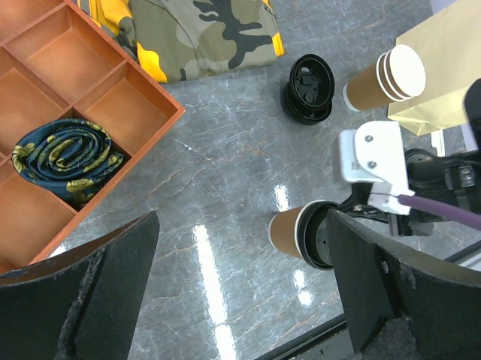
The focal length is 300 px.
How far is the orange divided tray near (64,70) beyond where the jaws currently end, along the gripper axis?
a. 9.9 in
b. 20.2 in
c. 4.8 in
a
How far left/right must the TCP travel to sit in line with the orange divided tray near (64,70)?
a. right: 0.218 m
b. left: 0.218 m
b
